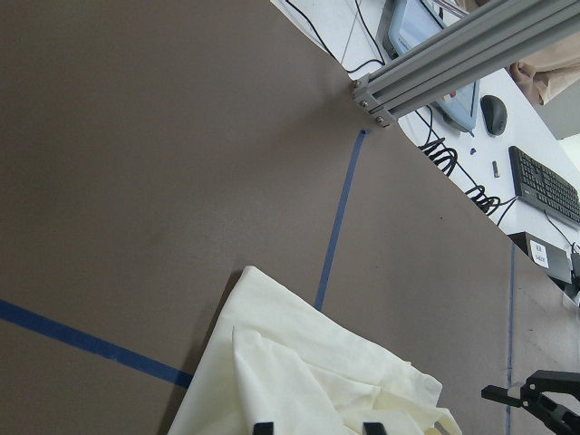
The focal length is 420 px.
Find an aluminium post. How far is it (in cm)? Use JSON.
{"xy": [435, 55], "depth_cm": 45.1}
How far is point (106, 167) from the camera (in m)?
0.318
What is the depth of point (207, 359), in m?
0.332
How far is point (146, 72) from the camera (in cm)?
35.8
